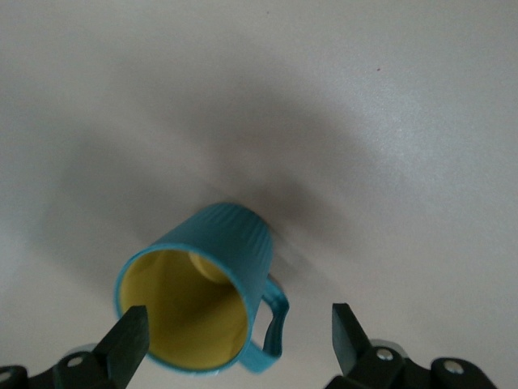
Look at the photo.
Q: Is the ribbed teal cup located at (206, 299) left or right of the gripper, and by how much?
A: Left: 0.031 meters
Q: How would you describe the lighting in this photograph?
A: The lighting is dim and uneven, with soft shadows falling across the pale surface.
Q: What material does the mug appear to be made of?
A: Glazed ceramic
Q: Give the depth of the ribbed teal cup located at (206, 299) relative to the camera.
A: 0.245 meters
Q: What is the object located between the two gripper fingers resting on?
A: A plain, pale surface
